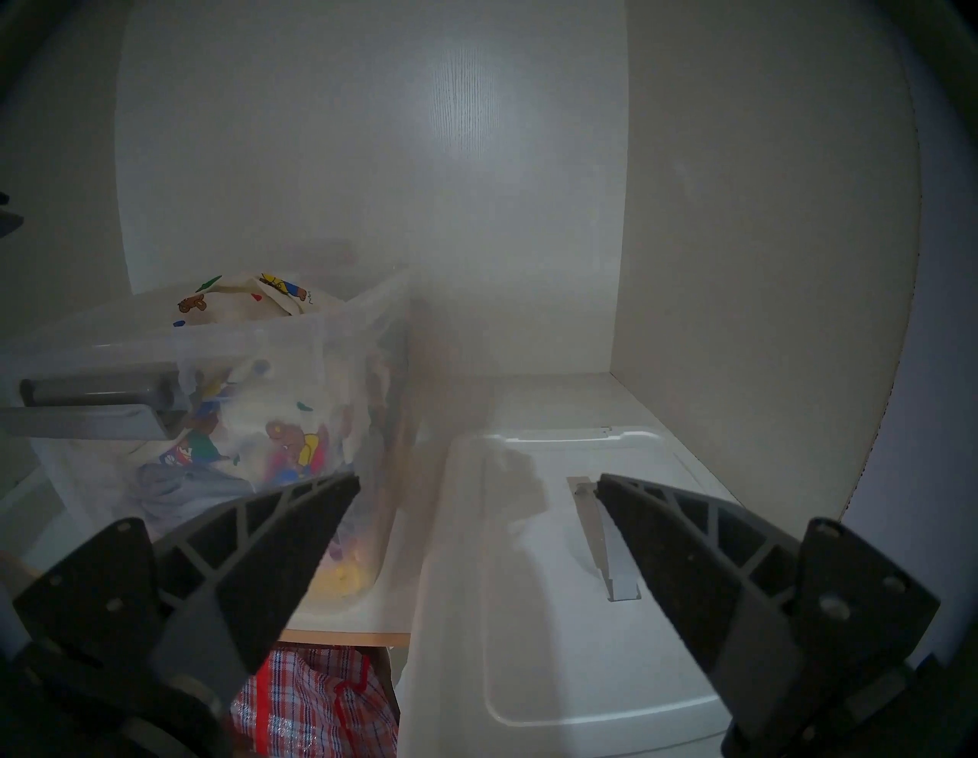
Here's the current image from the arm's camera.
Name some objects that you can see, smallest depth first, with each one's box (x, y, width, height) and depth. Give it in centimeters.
gray cloth: [132, 463, 122, 71], 18.9 cm
white plastic lid: [400, 429, 330, 329], 22.6 cm

